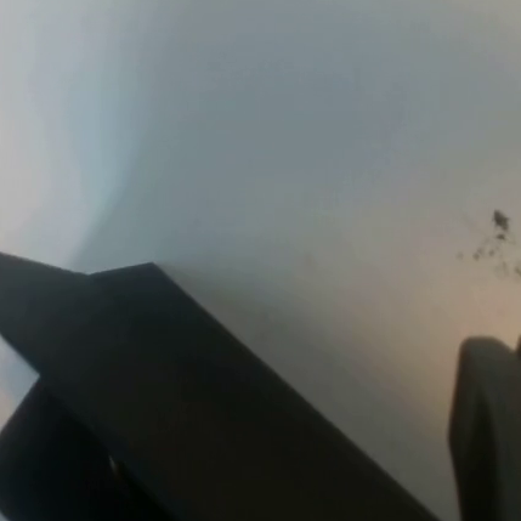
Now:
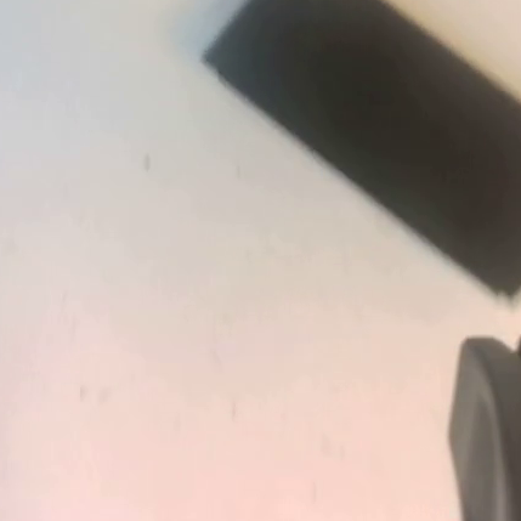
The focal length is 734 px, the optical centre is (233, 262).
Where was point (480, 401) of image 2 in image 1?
on the gripper
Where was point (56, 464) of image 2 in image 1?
out of view
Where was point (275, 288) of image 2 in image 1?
out of view
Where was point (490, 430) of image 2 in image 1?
on the gripper
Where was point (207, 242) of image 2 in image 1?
out of view
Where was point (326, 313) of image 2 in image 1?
out of view
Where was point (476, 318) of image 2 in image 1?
out of view
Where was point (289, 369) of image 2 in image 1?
out of view
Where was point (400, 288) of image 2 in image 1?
out of view
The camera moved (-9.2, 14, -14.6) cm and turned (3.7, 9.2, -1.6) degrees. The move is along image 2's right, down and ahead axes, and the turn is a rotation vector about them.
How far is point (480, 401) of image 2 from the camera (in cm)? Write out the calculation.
Same point in image 1: it moves with the camera, so can't triangulate
Depth by eye ~ 10.5 cm
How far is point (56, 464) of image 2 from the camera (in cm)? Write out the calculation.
Same point in image 1: out of view, so can't triangulate
Depth by eye ~ 38.9 cm
